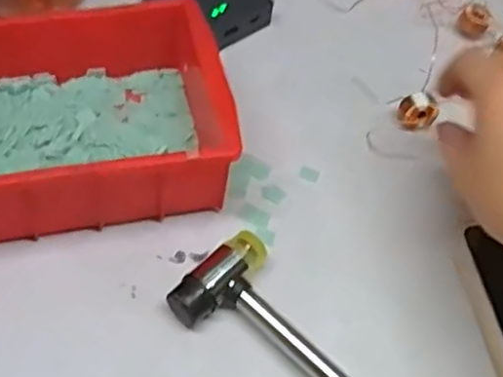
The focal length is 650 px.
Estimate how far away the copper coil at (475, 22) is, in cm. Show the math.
Opposite edges: (473, 3), (473, 40)
Physical size: about 2.9 cm
Size in pixels = 40 - 3 = 37 px
Distance from the camera = focal length * physical size / size in pixels = 650 * 2.9 / 37 = 50.9 cm
